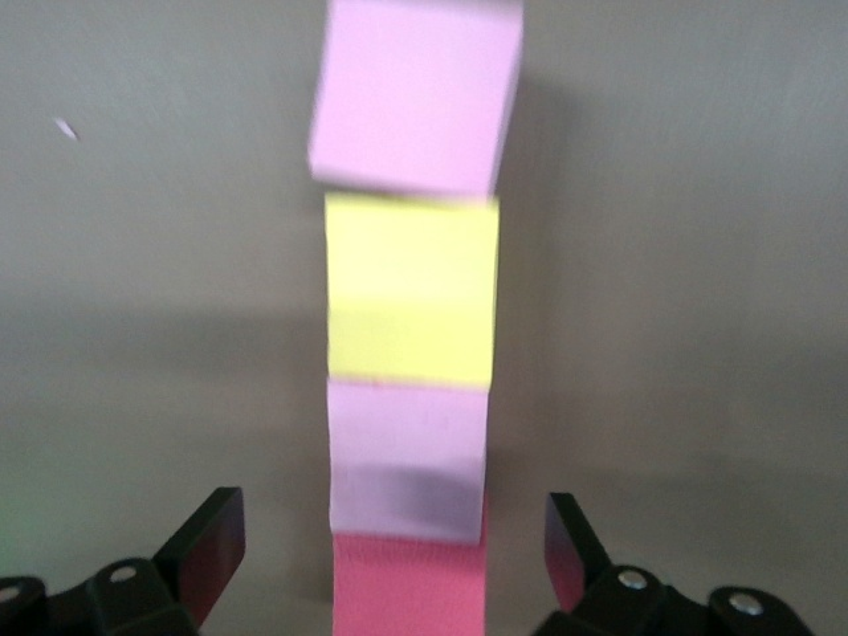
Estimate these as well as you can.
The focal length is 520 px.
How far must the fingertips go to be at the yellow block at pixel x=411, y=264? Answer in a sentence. The yellow block at pixel x=411, y=264 lies roughly 0.082 meters from the fingertips.
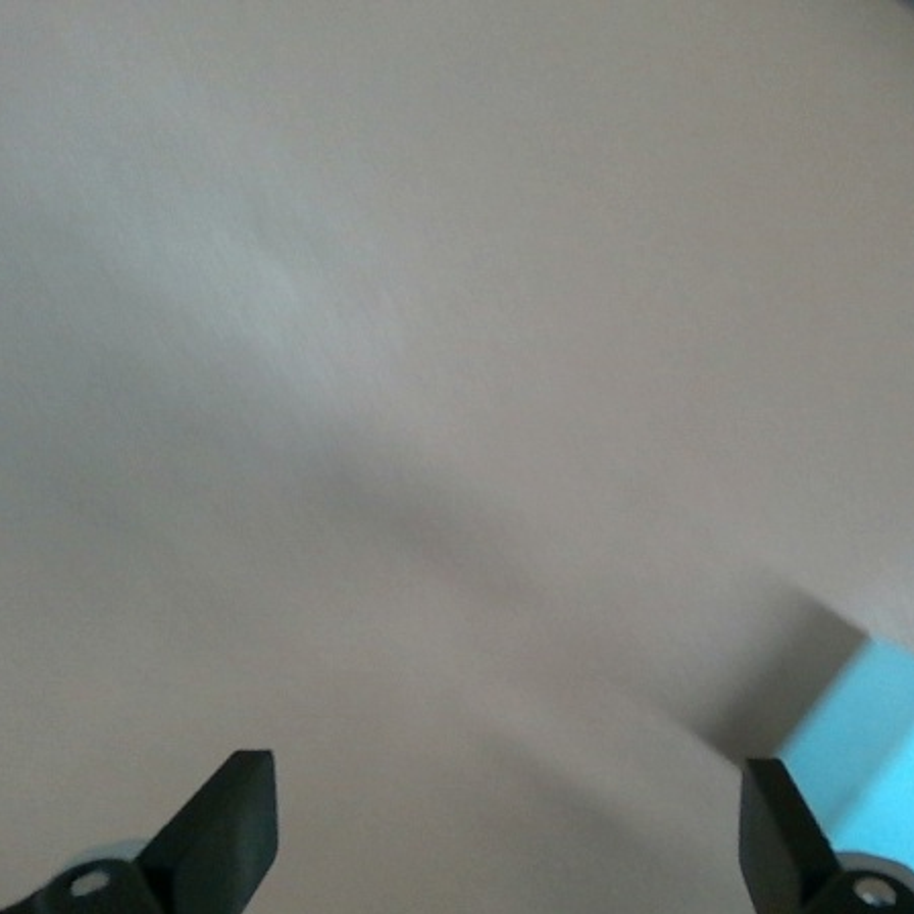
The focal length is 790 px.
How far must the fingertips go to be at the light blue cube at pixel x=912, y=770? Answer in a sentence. The light blue cube at pixel x=912, y=770 lies roughly 0.121 meters from the fingertips.
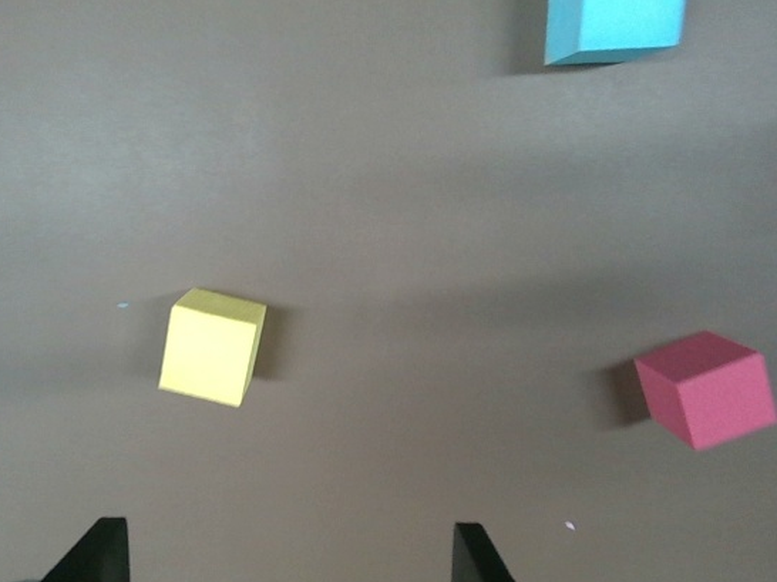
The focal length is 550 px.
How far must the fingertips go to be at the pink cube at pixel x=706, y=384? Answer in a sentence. The pink cube at pixel x=706, y=384 lies roughly 0.367 meters from the fingertips.
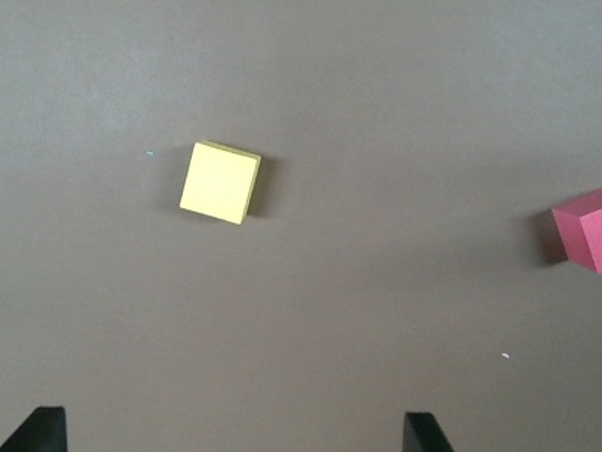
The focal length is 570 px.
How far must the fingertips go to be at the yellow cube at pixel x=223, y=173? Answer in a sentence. The yellow cube at pixel x=223, y=173 lies roughly 0.385 meters from the fingertips.
